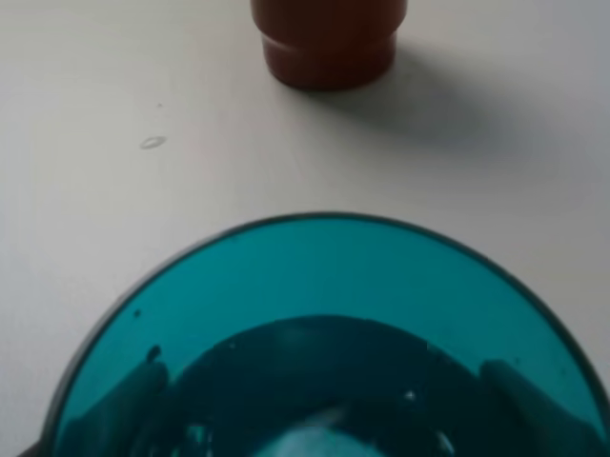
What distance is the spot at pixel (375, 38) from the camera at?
27.0 cm
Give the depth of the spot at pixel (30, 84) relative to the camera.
30.6 cm
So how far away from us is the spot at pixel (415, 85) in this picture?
28.5 cm
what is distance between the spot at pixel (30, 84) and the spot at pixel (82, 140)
6.0 cm
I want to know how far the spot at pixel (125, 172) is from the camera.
25.9 cm
